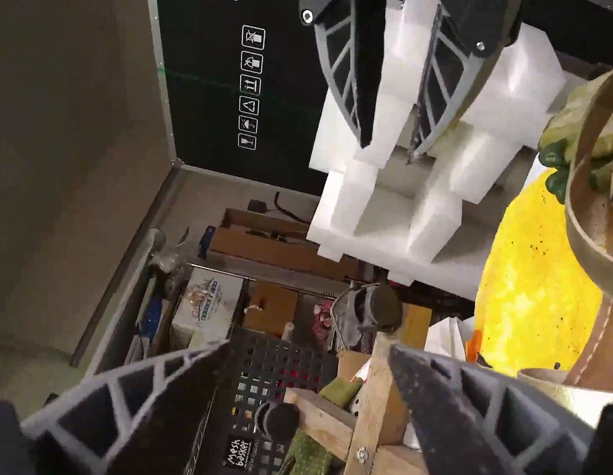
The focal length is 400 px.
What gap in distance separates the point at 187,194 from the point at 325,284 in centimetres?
141.4

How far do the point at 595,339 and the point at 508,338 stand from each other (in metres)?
0.165

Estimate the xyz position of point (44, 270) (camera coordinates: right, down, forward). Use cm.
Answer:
(-181.2, 22.4, 261.9)

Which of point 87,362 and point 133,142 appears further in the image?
point 133,142

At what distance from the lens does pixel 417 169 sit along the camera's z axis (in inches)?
50.48

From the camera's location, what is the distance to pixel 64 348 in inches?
92.29

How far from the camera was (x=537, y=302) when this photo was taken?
318 mm

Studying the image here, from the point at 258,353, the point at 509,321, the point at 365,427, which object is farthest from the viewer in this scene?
the point at 258,353

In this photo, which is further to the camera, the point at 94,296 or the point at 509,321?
the point at 94,296

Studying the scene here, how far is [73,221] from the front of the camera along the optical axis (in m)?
2.872

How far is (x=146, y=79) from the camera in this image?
3.387 m

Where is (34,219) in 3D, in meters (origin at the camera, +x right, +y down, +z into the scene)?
(-1.919, -0.132, 2.668)

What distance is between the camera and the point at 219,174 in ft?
5.454

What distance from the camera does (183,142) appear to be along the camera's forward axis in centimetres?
154.1

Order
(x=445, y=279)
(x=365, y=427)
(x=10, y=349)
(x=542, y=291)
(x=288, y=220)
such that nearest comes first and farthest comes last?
(x=542, y=291) → (x=365, y=427) → (x=445, y=279) → (x=10, y=349) → (x=288, y=220)

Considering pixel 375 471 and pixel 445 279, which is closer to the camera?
pixel 375 471

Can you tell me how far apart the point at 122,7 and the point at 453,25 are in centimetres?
361.0

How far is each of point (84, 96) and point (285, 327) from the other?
2348mm

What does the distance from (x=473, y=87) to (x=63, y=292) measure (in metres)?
2.959

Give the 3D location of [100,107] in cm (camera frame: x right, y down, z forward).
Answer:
(-167.6, -106.5, 312.5)

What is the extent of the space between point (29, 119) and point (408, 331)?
9.753 ft

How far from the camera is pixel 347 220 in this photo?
1.203 meters

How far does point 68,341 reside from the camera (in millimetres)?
2374
